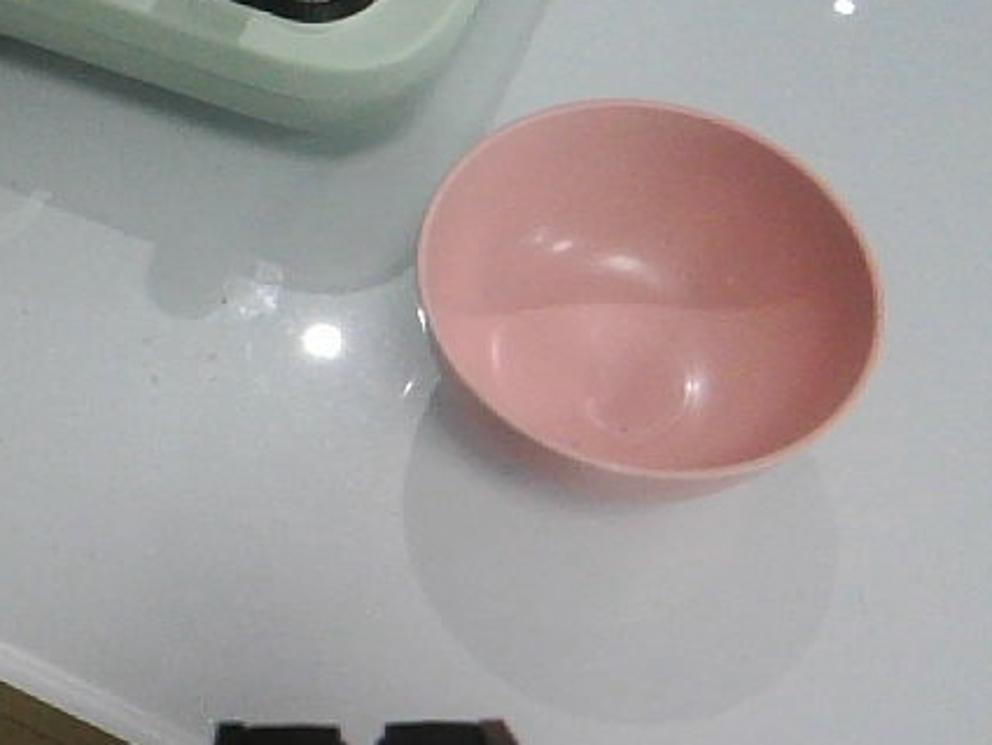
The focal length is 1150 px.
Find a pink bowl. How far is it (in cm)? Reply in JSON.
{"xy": [652, 293], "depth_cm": 38.1}
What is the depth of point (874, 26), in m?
0.469
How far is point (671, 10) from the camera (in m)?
0.469
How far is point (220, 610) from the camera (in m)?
0.347
